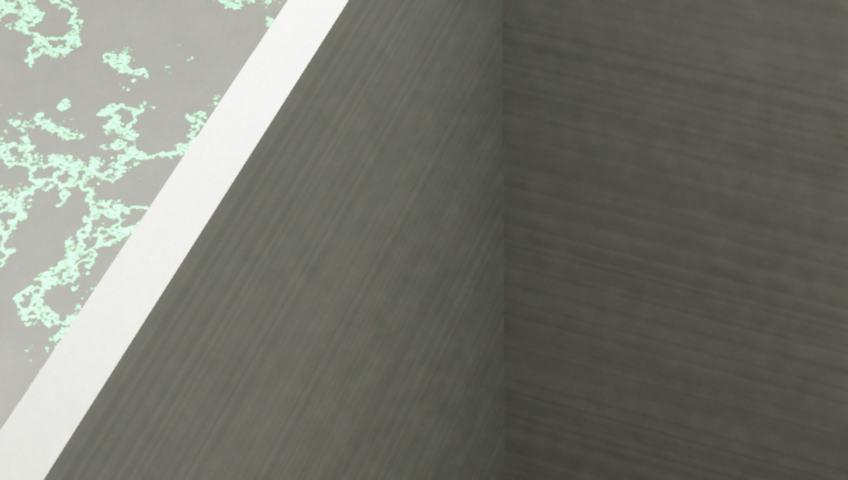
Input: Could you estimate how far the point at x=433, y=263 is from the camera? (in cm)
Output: about 36.2cm
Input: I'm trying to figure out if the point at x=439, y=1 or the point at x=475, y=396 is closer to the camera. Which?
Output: the point at x=439, y=1
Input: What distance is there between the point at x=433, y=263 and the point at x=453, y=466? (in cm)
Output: about 7.1cm
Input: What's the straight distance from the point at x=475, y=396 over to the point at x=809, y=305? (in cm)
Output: about 7.6cm
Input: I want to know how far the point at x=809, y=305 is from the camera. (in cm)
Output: about 39.0cm
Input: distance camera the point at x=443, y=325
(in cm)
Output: about 38.0cm
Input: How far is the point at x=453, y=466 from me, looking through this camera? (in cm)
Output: about 41.7cm
